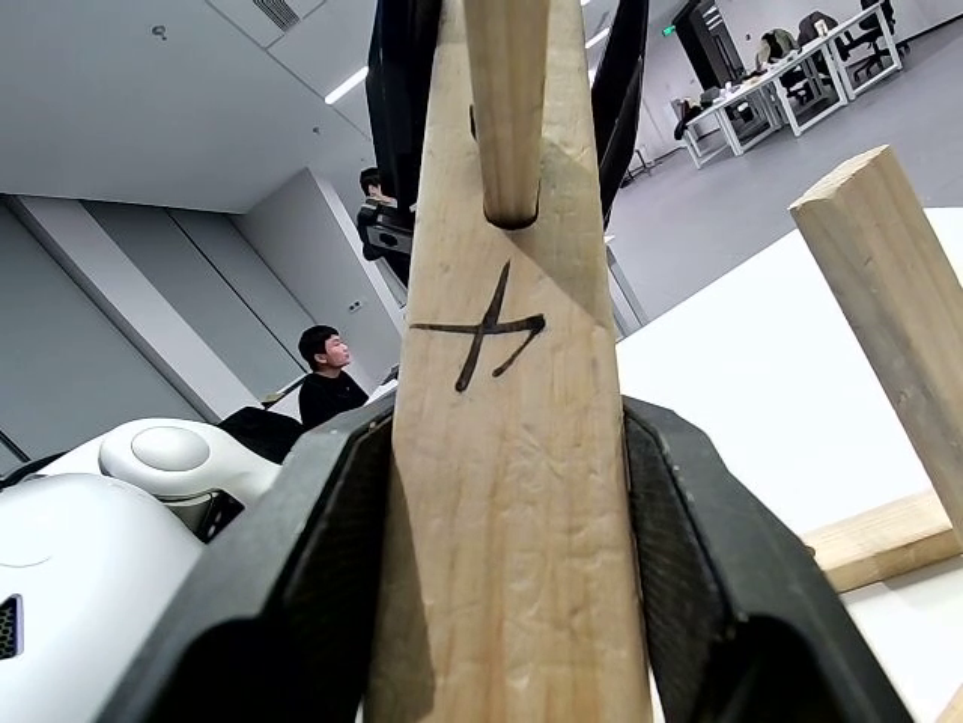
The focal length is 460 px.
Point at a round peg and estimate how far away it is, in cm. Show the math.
Location: (506, 107)
Endpoints: (473, 115), (542, 115)
Apparent size = 542 − 473 = 69 px
Actual size ≈ 1.2 cm
Distance = focal length × actual size ÷ apparent size = 460 × 1.2 ÷ 69 = 8.0 cm
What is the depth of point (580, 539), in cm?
7.3
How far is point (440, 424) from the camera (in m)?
0.082
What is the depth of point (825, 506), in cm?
33.3
